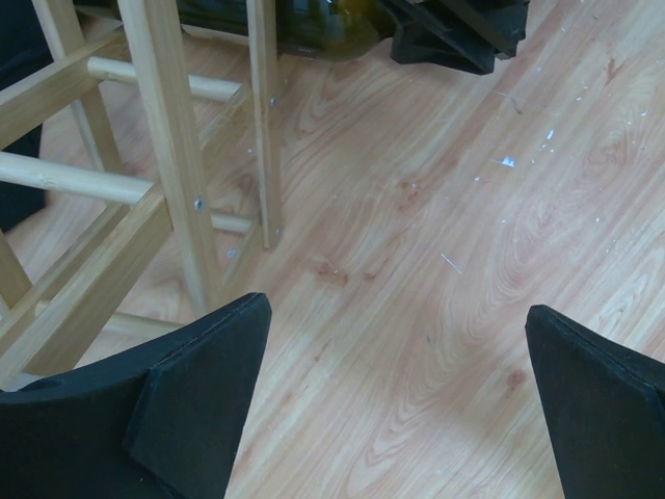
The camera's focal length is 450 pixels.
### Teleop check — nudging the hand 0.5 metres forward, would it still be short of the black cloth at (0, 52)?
no

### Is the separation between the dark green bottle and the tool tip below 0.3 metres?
yes

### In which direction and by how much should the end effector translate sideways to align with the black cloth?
Close to 0.315 metres left.

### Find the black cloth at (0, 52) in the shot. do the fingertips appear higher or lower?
The fingertips are lower in the shot.

